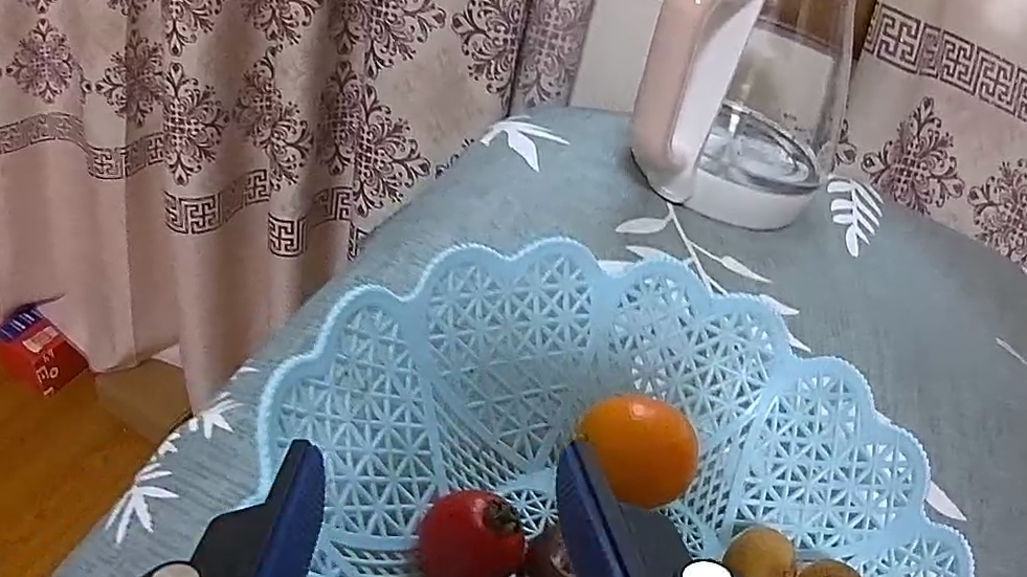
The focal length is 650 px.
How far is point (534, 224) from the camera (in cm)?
33.2
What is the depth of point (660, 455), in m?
0.19
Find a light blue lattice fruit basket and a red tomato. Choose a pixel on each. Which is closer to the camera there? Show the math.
Light blue lattice fruit basket: pixel (462, 383), depth: about 20.7 cm
Red tomato: pixel (473, 544), depth: about 16.0 cm
Comparison: 16.0 < 20.7
Closer to the camera: red tomato
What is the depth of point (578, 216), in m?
0.35
